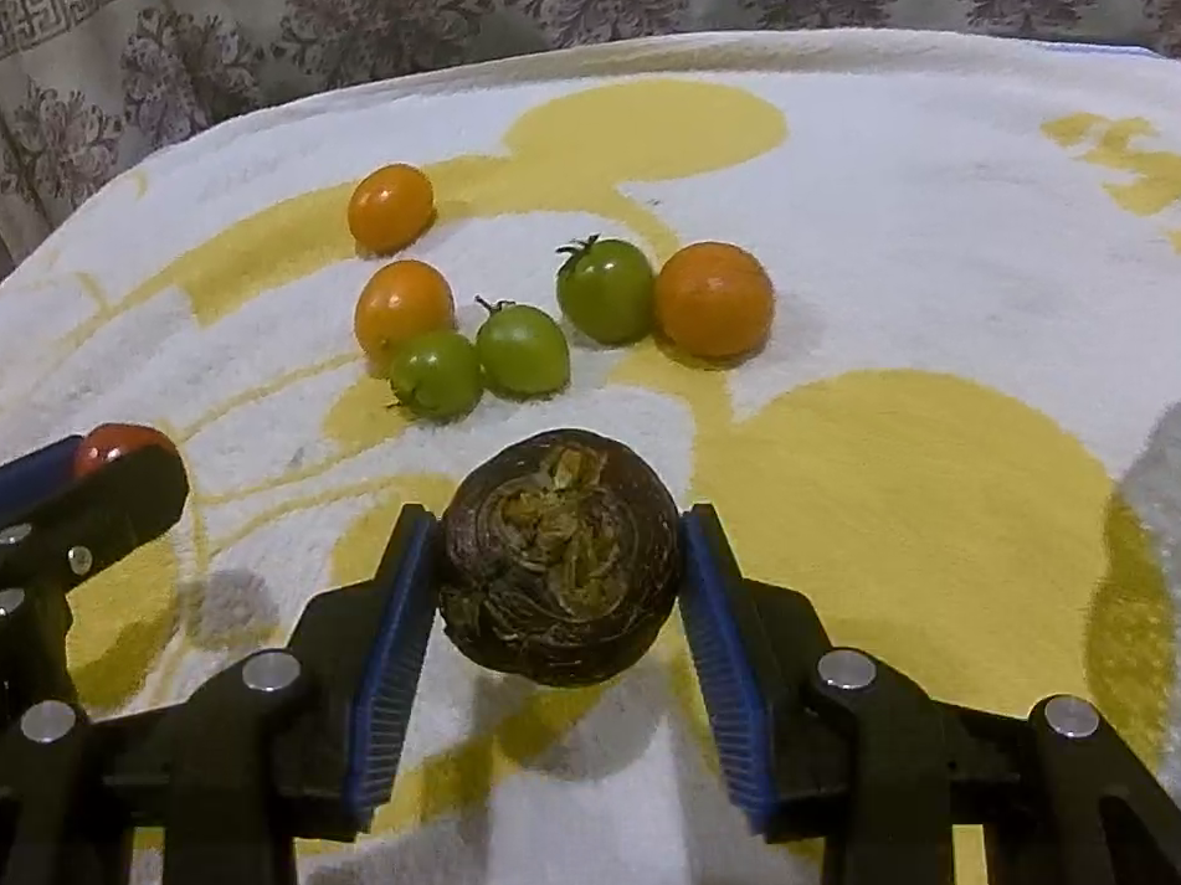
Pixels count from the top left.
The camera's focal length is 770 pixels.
### If you number the objects in this photo along a horizontal line so that the small red tomato seen at column 114, row 440 gets a smaller number than the orange fruit seen at column 715, row 293, do you start counting from the left or right? Format: JSON
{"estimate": "left"}

### To set a cup down right next to the small red tomato seen at column 114, row 440, which side of the image should it go on, left or right? Format: JSON
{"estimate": "left"}

### To bring the camera into contact with one of the dark fruit seen at column 556, row 590 or the orange fruit seen at column 715, row 293, which needs less travel? Format: JSON
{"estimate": "the dark fruit"}

### Looking from the bottom of the picture upward, is the dark fruit seen at column 556, row 590 seen later than the orange fruit seen at column 715, row 293? Format: JSON
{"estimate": "no"}

### Printing this photo line by line beginning at the top, would the dark fruit seen at column 556, row 590 start printing earlier than the orange fruit seen at column 715, row 293? Format: JSON
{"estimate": "no"}

